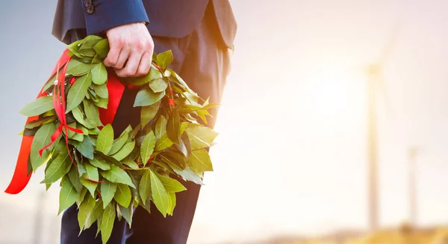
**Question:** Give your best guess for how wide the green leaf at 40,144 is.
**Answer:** 0.1 feet.

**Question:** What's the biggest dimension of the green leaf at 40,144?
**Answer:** 0.3 feet.

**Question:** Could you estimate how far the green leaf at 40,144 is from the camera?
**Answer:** 4.2 feet.

